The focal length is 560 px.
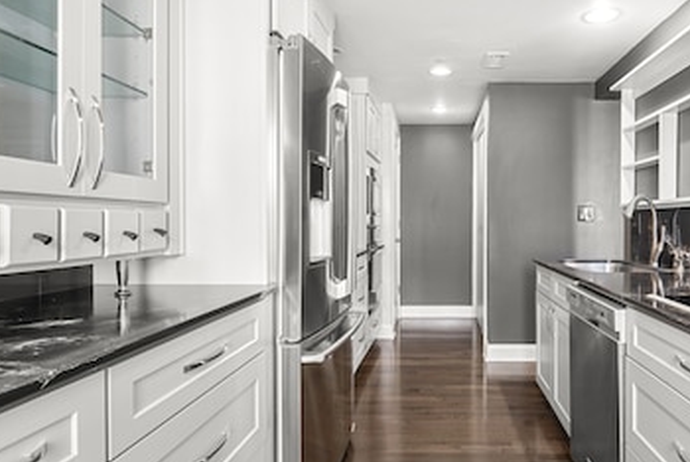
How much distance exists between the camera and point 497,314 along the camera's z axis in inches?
189

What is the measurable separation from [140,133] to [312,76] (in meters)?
0.66

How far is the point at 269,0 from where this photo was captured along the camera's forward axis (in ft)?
6.90

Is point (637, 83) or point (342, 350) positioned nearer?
point (342, 350)

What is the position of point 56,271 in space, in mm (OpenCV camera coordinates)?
(-950, 138, 2018)

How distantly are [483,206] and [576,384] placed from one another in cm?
295

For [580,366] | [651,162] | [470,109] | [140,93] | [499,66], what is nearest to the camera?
[140,93]

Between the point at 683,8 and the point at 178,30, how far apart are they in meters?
2.64

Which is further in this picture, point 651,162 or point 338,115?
point 651,162

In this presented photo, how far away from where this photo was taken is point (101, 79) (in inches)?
65.5

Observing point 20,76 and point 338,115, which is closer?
point 20,76

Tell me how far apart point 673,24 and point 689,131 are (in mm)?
627

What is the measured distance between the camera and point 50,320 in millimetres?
1505

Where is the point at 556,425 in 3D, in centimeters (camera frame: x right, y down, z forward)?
(129, 117, 322)

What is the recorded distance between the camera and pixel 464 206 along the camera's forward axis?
7220 millimetres

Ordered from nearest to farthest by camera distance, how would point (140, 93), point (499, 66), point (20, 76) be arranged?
point (20, 76) < point (140, 93) < point (499, 66)

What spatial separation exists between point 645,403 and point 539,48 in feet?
9.36

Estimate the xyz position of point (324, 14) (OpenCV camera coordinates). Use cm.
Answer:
(-9, -116, 308)

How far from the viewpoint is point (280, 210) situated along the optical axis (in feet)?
6.83

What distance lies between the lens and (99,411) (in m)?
1.08

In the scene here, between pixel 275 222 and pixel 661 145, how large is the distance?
2630mm

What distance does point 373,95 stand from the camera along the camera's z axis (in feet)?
17.6

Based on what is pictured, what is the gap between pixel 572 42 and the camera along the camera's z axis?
371cm
